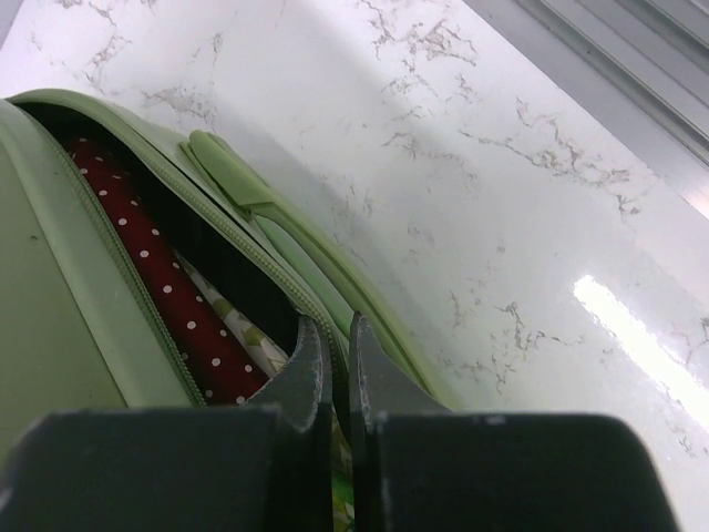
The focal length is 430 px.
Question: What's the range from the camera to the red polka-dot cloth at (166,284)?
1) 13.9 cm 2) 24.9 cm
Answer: 1) 13.9 cm

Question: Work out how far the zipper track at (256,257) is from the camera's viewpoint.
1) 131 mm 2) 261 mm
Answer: 1) 131 mm

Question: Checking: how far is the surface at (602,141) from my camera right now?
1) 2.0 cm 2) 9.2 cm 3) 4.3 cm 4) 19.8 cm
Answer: 4) 19.8 cm

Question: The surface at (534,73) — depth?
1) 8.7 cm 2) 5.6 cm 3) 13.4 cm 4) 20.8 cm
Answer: 4) 20.8 cm

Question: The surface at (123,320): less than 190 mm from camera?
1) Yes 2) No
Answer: 1) Yes

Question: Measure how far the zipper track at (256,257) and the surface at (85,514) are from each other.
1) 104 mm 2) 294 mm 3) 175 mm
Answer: 1) 104 mm

